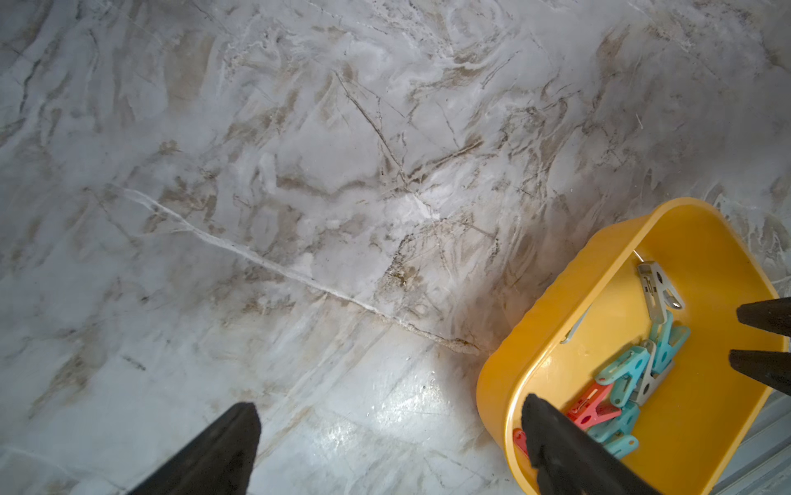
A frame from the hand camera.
**Question:** to reach the teal clothespin at (622, 425) do the jaws go right?
**Answer:** yep

**Question:** How far into the scene is the teal clothespin at (622, 425), counting from the camera, in millimetres? A rough figure will do.
**Answer:** 249

